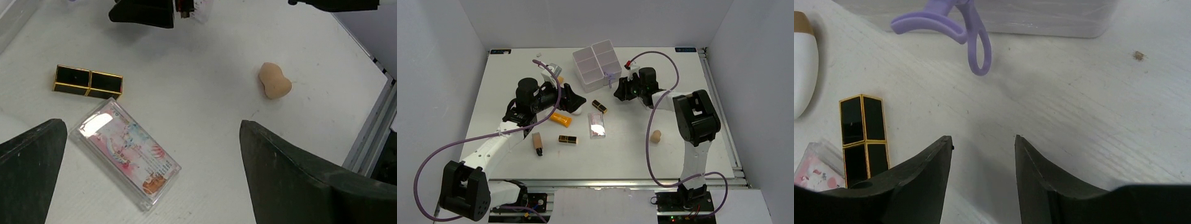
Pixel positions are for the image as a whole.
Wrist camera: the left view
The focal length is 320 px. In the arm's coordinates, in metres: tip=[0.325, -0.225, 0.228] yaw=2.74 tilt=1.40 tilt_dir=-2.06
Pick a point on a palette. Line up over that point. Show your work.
Palette: pixel (124, 152)
Where the gripper would land: (73, 199)
Offset right in the image: about 0.046 m
Offset up in the image: about 0.050 m
Image right, in the arm's axes = (cos(yaw), sin(yaw)) = (cos(2.74), sin(2.74)) = (-0.920, 0.391)
Image up, in the arm's axes = (-sin(yaw), cos(yaw)) = (-0.391, -0.920)
Move = offset right * image right + offset up * image up = 0.046 * (-0.920, 0.391) + 0.050 * (-0.391, -0.920) = (-0.062, -0.028) m
New position = tip + move = (0.325, -0.225) + (-0.062, -0.028) = (0.263, -0.253) m
Length of the move = sqrt((-0.062)^2 + (-0.028)^2) = 0.068 m
Lined up already (within 0.02 m)? 0.068 >= 0.02, so no
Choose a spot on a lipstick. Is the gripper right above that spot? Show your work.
Lipstick: pixel (89, 81)
Where the gripper would land: (73, 199)
Offset right in the image: about -0.002 m
Offset up in the image: about 0.121 m
Image right, in the arm's axes = (cos(yaw), sin(yaw)) = (cos(2.74), sin(2.74)) = (-0.920, 0.391)
Image up, in the arm's axes = (-sin(yaw), cos(yaw)) = (-0.391, -0.920)
Move = offset right * image right + offset up * image up = -0.002 * (-0.920, 0.391) + 0.121 * (-0.391, -0.920) = (-0.045, -0.112) m
New position = tip + move = (0.325, -0.225) + (-0.045, -0.112) = (0.280, -0.337) m
Length of the move = sqrt((-0.045)^2 + (-0.112)^2) = 0.121 m
Lined up (within 0.02 m)? 0.121 >= 0.02, so no
